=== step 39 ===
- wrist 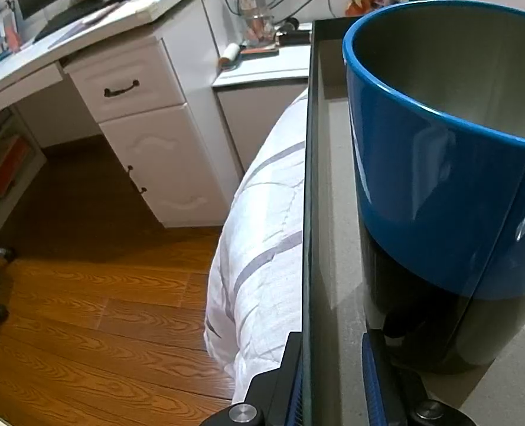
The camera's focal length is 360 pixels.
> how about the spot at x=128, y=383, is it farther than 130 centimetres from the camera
no
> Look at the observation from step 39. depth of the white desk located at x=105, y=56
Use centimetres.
Around 74.8 centimetres.
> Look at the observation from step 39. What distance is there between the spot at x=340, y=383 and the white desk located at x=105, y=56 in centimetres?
~86.1 centimetres
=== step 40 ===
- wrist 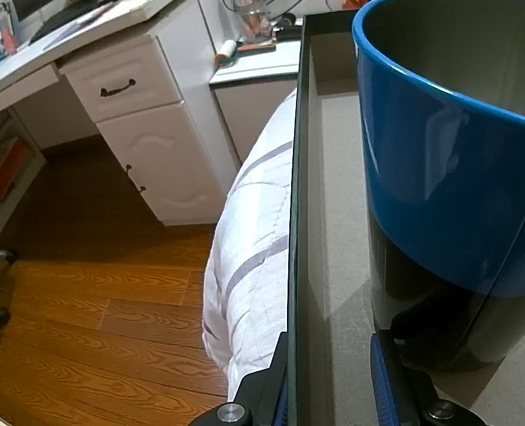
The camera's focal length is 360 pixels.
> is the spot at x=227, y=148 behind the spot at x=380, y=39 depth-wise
yes
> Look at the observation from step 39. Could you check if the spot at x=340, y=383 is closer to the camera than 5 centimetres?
no
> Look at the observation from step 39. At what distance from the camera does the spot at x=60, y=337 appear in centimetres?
106.3 centimetres or so.
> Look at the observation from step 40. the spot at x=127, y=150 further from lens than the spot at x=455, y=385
yes
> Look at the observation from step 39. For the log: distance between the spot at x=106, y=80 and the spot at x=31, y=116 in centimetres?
My estimate is 134.1 centimetres.
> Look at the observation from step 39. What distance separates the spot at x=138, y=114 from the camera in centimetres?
Depth: 87.9 centimetres.
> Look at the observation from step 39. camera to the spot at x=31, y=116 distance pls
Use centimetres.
Looks like 172.8 centimetres.
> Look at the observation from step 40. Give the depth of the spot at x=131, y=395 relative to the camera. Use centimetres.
I'd say 87.4 centimetres.
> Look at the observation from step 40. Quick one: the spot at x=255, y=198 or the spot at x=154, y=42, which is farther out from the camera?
The spot at x=154, y=42, it's more distant.
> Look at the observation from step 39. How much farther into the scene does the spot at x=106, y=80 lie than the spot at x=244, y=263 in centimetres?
Looks like 62.3 centimetres.
